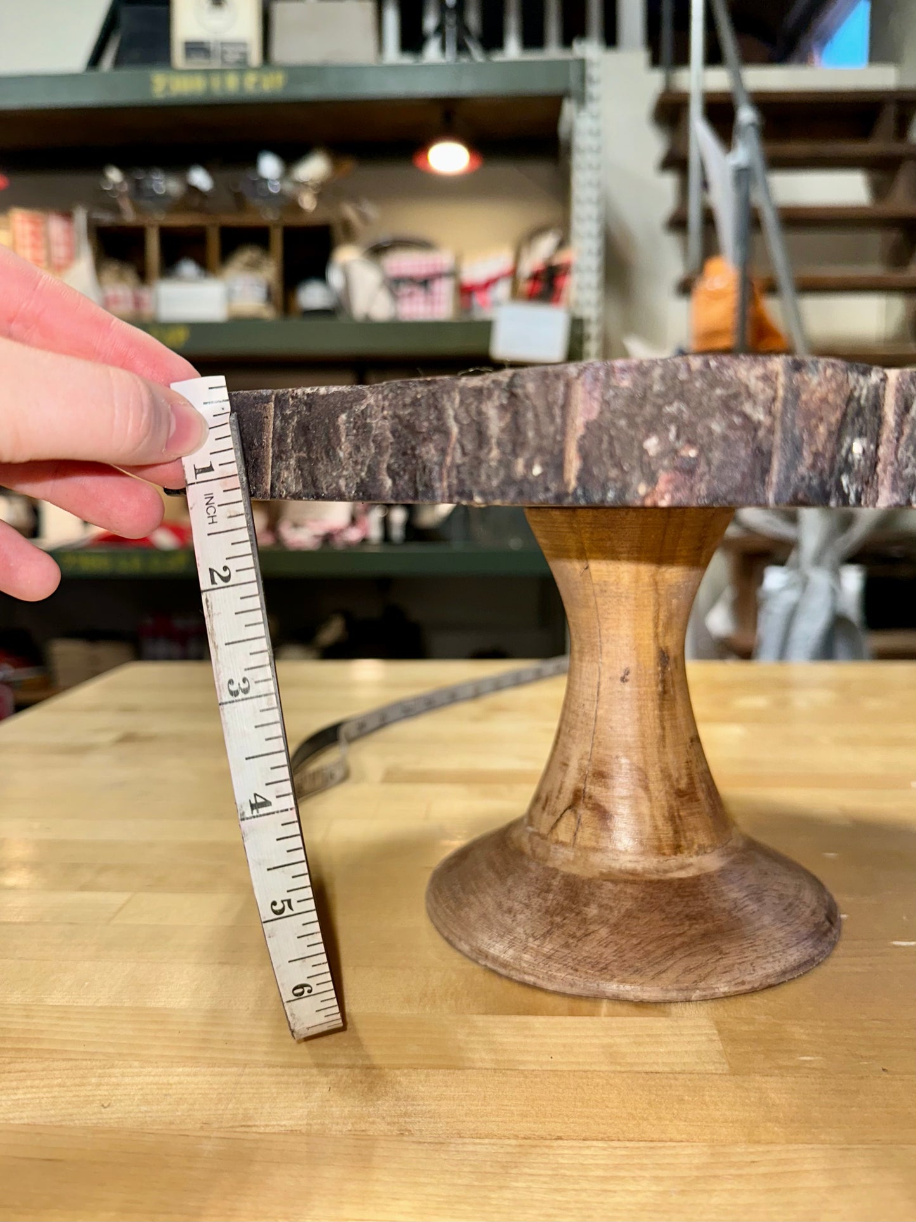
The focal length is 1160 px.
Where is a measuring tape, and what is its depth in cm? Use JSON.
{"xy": [265, 715], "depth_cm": 27.0}
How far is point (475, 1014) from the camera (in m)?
0.279
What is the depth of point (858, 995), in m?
0.283
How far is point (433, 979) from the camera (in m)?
0.287
